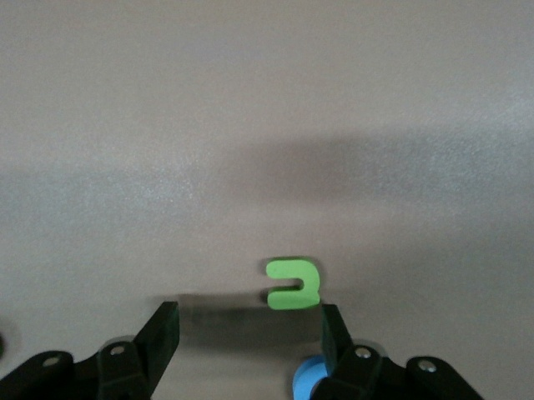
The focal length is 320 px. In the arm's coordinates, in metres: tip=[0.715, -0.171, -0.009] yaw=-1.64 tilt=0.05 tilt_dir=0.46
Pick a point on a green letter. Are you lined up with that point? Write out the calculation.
Green letter: pixel (309, 283)
Spot straight below the gripper: (249, 325)
Gap right in the image ≈ 0.029 m
Gap up in the image ≈ 0.026 m
Image right, in the arm's axes = (cos(yaw), sin(yaw)) = (cos(-1.64), sin(-1.64)) = (-0.069, -0.998)
Image up, in the arm's axes = (-sin(yaw), cos(yaw)) = (0.998, -0.069)
Move = gap right * image right + gap up * image up = 0.029 * (-0.069, -0.998) + 0.026 * (0.998, -0.069) = (0.024, -0.031) m
New position = tip + move = (0.715, -0.171) + (0.024, -0.031) = (0.739, -0.202) m
Distance to move = sqrt(0.024^2 + (-0.031)^2) = 0.039 m
Lined up (within 0.02 m)? 0.039 >= 0.02, so no
